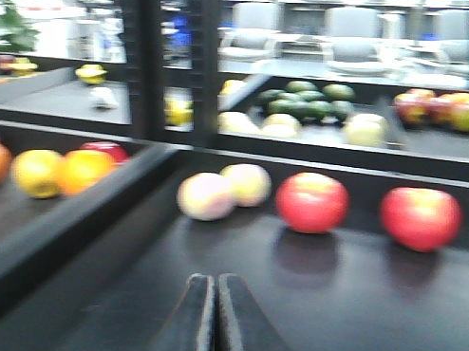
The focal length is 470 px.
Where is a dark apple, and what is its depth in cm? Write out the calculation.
Pixel: (421, 217)
Endpoints: (419, 250), (423, 188)
Span in the image = sqrt((423 - 419)^2 + (250 - 188)^2) = 62 px
Physical span: about 9.2 cm
Depth = focal length * physical span / span in the image = 470 * 9.2 / 62 = 69.7 cm
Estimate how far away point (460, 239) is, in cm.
73.6
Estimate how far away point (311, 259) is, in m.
0.666
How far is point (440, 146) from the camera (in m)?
1.146
